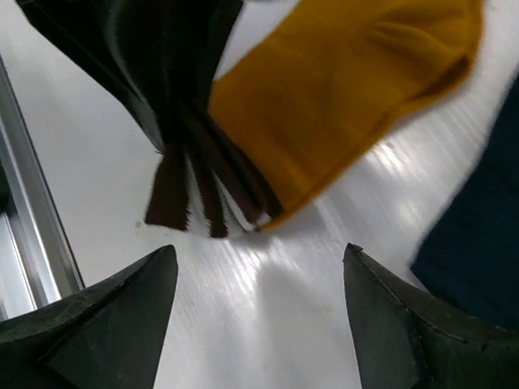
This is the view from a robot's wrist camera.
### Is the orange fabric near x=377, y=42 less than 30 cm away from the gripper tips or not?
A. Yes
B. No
A

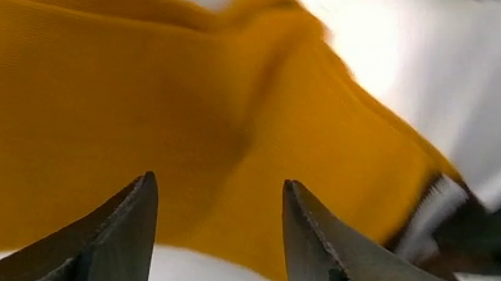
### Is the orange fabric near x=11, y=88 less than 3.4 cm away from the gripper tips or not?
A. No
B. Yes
A

